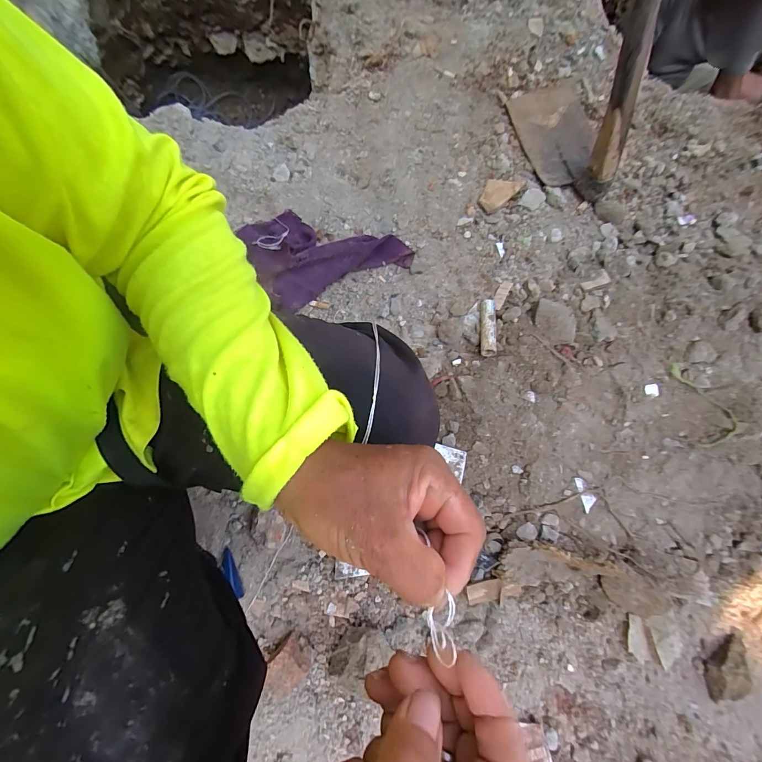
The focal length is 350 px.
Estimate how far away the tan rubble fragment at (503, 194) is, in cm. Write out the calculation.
Opposite edges: (486, 214), (522, 180)
Physical size ≈ 10.1 cm
Size in the image = √((522 - 486)² + (214 - 180)²) = 50 px
Depth = focal length · physical size / size in the image = 350 · 10.1 / 50 = 70.7 cm
